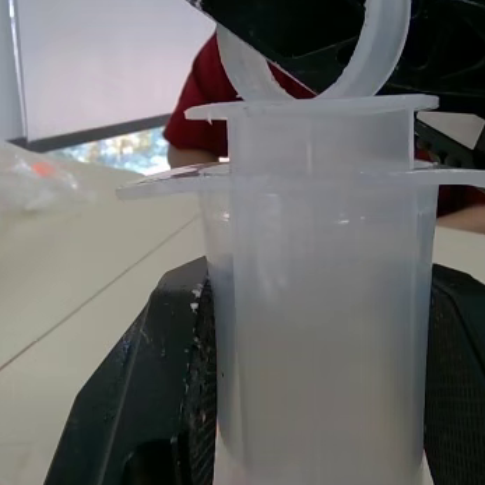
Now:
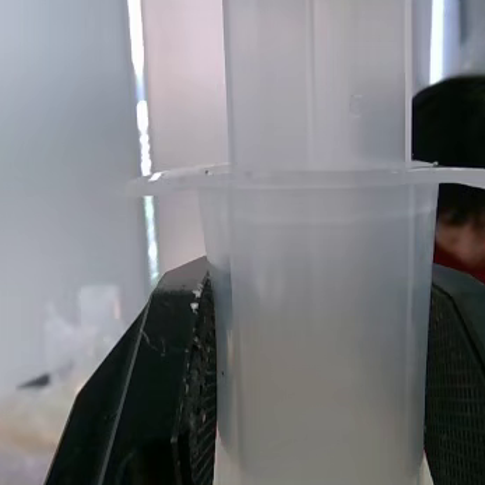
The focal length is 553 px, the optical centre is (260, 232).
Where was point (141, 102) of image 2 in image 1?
out of view
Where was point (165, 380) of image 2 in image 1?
on the gripper
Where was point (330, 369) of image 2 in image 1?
moved
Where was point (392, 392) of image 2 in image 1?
moved
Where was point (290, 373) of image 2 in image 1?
moved
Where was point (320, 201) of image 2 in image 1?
moved
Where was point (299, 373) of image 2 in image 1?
moved
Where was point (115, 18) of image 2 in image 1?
out of view
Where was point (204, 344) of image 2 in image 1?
on the gripper
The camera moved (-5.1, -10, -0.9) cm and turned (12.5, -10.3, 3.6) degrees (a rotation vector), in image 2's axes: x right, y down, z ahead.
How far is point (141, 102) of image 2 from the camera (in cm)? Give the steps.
In image 1: out of view, so can't triangulate
Depth ~ 98.2 cm
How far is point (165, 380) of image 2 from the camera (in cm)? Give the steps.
In image 1: it moves with the camera, so can't triangulate
Depth ~ 6.5 cm
